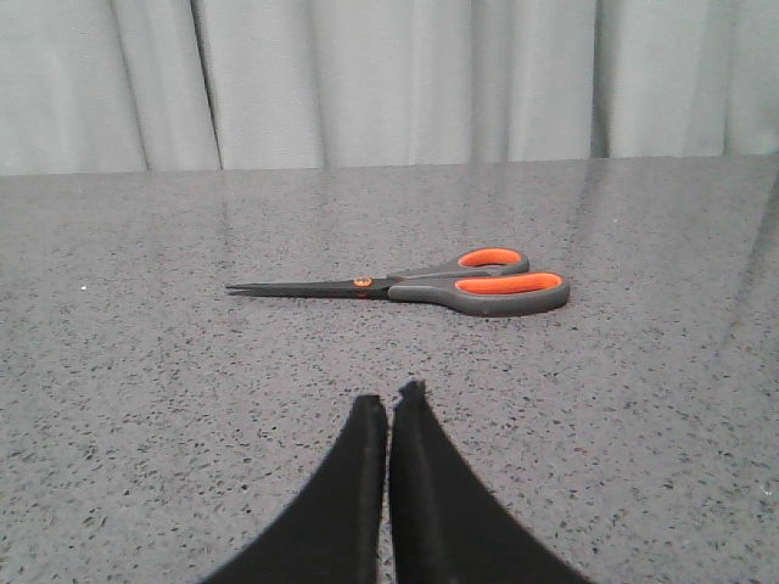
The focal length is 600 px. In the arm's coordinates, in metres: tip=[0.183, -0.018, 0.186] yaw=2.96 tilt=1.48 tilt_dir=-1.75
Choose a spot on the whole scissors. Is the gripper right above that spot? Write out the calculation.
Whole scissors: at (420, 284)
Going straight down, the gripper lands: below the picture
Gap right in the picture: about 0.021 m
Gap up in the picture: about 0.220 m
Picture right, in the arm's axes = (cos(yaw), sin(yaw)) = (cos(2.96), sin(2.96)) = (-0.984, 0.181)
Picture up, in the arm's axes = (-sin(yaw), cos(yaw)) = (-0.181, -0.984)
Move = gap right * picture right + gap up * picture up = 0.021 * (-0.984, 0.181) + 0.220 * (-0.181, -0.984) = (-0.060, -0.213) m
Goal = tip + move = (0.183, -0.018) + (-0.060, -0.213) = (0.123, -0.231) m
Distance to move = sqrt((-0.060)^2 + (-0.213)^2) = 0.221 m
Lined up (within 0.02 m)? 0.221 >= 0.02, so no
